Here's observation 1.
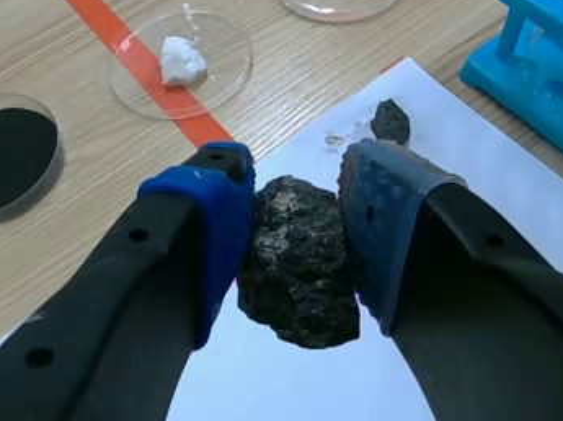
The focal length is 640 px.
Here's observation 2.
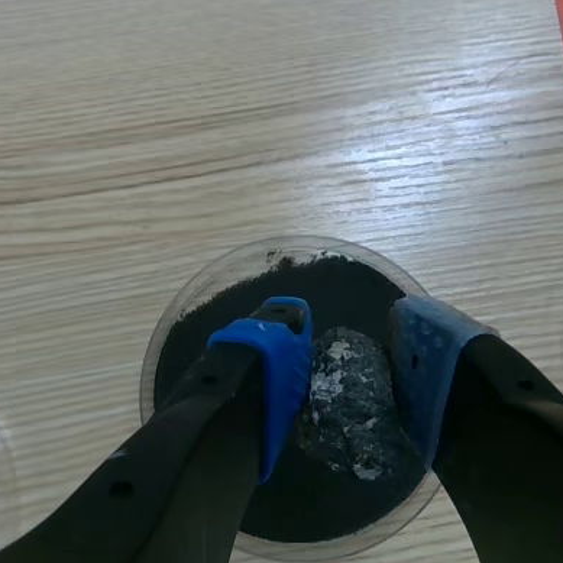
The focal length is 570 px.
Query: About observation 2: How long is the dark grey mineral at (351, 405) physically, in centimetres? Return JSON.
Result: {"value_cm": 3.8}
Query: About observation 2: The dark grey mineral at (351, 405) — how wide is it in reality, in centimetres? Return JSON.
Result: {"value_cm": 2.5}
